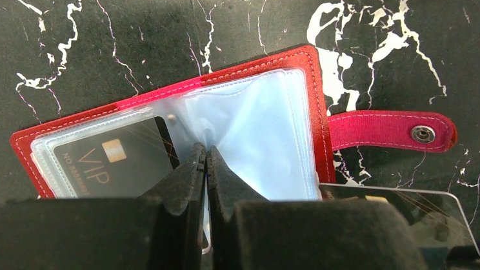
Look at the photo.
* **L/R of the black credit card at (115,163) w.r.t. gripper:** Left.
